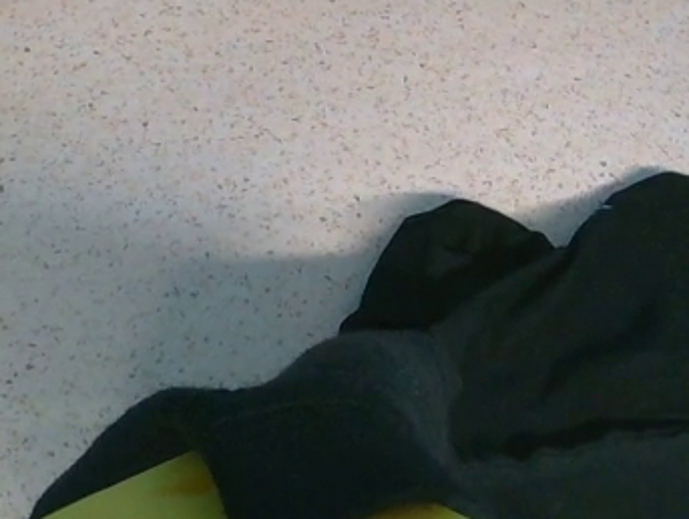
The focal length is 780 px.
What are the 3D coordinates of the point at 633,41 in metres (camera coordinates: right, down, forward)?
(0.209, -0.159, 0.585)

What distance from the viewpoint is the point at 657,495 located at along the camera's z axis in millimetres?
414

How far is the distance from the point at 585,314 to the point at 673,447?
0.08 metres

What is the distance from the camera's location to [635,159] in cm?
53.5

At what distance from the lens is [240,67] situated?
0.50 meters

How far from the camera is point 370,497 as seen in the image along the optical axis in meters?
0.07

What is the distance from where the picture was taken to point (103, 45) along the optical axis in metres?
0.49

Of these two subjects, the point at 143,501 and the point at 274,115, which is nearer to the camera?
the point at 143,501

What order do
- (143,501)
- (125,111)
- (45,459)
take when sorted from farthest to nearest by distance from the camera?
(125,111), (45,459), (143,501)

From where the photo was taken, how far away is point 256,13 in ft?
1.73

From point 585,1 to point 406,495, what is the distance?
0.59 metres

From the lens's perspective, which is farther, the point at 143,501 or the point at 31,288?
the point at 31,288

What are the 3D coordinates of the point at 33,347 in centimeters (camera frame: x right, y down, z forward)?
(-16.3, 4.6, 39.7)

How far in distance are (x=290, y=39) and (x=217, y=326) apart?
0.21m

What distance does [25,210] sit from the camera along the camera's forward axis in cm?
42.8

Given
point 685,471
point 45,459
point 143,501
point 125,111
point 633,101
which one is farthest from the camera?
point 633,101

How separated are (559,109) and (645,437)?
225mm

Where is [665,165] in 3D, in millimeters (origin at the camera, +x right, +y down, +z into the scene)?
(209, -62, 537)

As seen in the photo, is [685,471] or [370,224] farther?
[370,224]

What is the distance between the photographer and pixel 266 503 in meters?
0.07

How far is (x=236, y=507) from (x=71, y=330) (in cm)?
35.9

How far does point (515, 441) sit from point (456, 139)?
195 millimetres

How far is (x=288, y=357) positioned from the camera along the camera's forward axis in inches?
16.71
